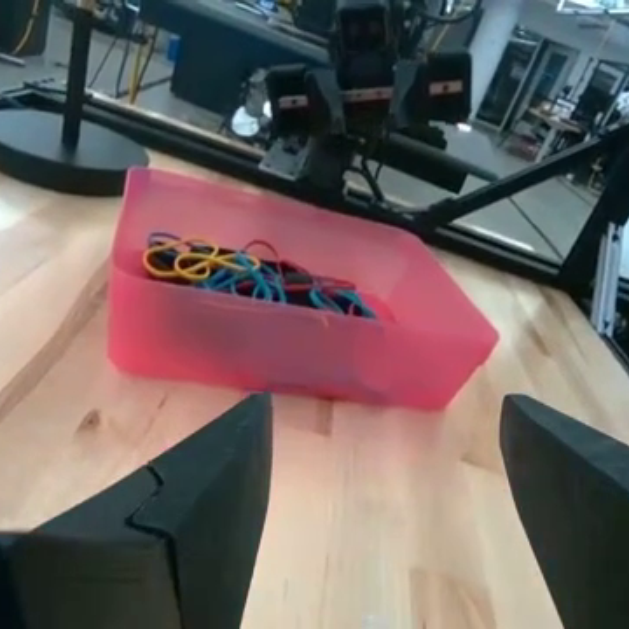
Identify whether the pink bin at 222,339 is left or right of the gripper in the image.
Left for the pink bin at 222,339.
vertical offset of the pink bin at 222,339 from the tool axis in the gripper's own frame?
The gripper should go 70 millimetres down.
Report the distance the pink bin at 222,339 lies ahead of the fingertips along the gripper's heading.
215 millimetres from the fingertips.
